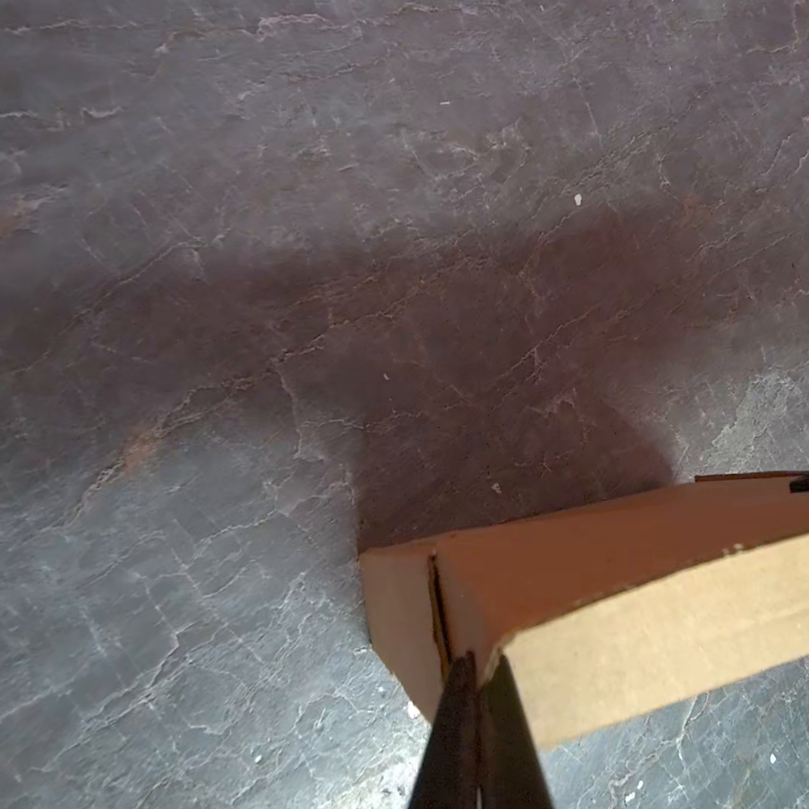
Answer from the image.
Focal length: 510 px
Q: Tell me the sideways offset of the cardboard at x=757, y=581 relative to the end effector.
a) 2.8 inches left
b) 2.8 inches right
A: b) 2.8 inches right
Q: Estimate the distance between the camera and the cardboard at x=757, y=581.
a) 11.1 inches
b) 24.4 inches
c) 5.0 inches
A: c) 5.0 inches
